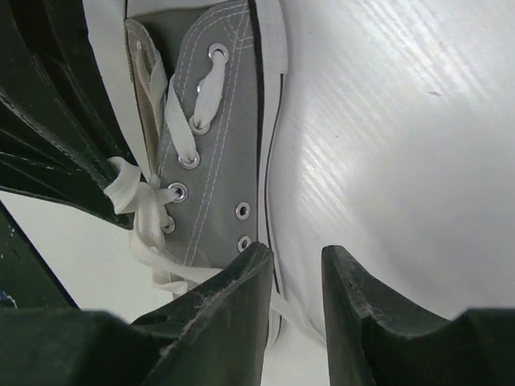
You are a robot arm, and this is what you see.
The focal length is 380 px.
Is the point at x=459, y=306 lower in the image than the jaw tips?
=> yes
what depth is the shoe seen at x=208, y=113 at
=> 17.0 cm
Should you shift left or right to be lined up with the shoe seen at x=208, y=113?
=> left
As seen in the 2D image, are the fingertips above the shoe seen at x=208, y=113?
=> no
